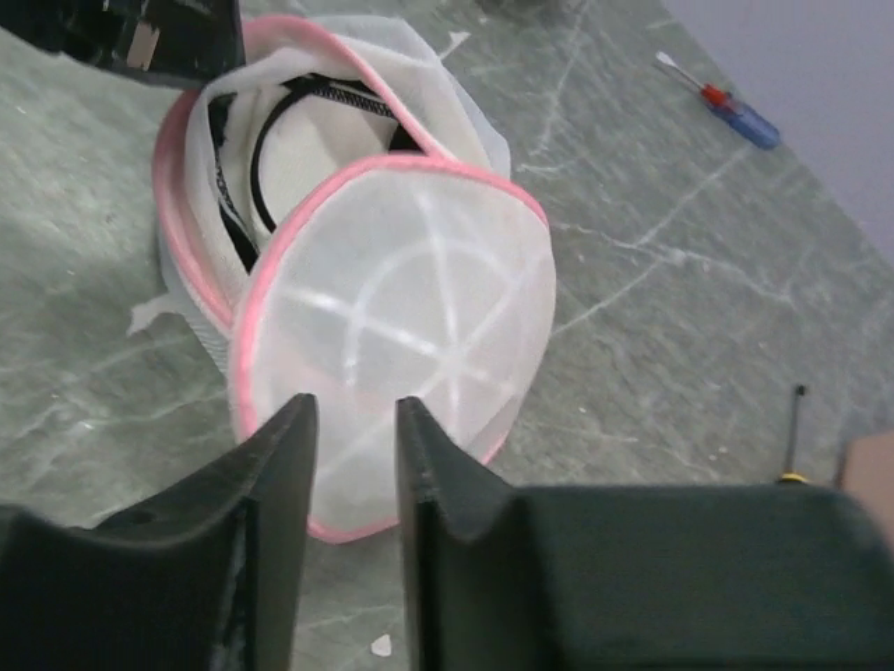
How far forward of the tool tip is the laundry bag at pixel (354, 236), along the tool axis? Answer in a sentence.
The approach depth from the fingertips to the laundry bag is about 7.3 centimeters.
